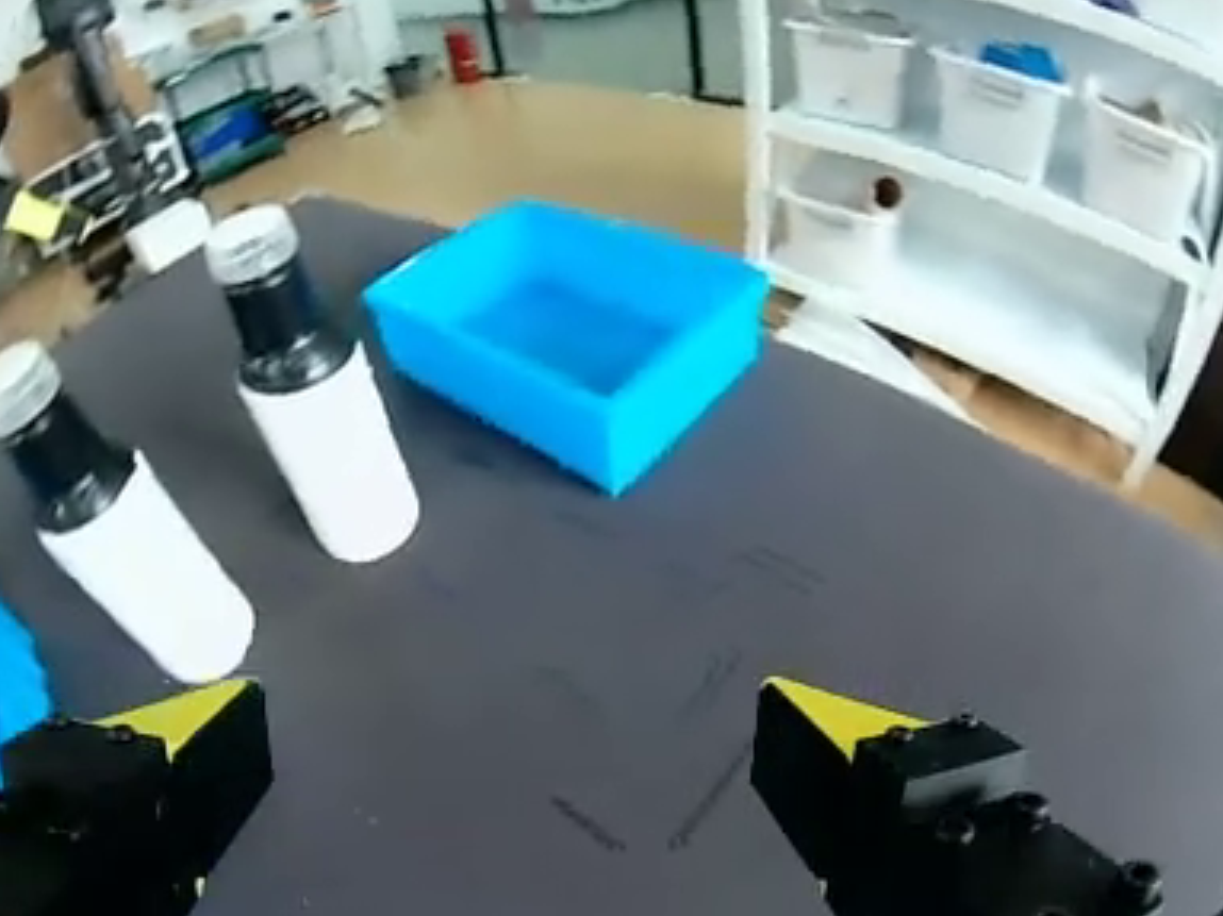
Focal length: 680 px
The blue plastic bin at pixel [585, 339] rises 7.3 cm from the table.
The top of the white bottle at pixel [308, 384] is 19.5 cm above the table.
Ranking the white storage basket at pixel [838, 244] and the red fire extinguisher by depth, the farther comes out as the red fire extinguisher.
